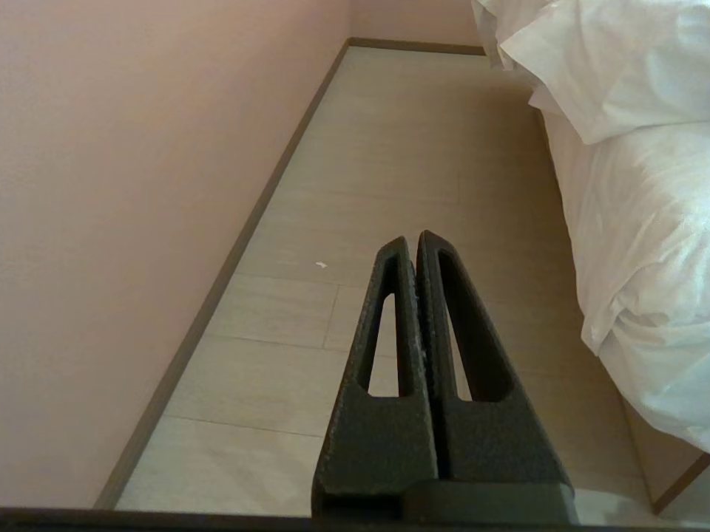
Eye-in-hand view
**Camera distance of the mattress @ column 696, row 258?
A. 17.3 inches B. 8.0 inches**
A

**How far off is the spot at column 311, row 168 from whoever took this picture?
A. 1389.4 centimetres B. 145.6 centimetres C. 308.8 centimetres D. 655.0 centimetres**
B

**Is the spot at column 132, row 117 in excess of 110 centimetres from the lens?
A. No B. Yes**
A

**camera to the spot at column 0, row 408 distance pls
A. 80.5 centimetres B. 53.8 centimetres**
B

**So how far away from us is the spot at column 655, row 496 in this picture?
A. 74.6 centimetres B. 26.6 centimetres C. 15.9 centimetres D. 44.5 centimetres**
A

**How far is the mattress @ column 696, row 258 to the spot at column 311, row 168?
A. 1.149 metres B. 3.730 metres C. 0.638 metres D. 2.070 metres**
A

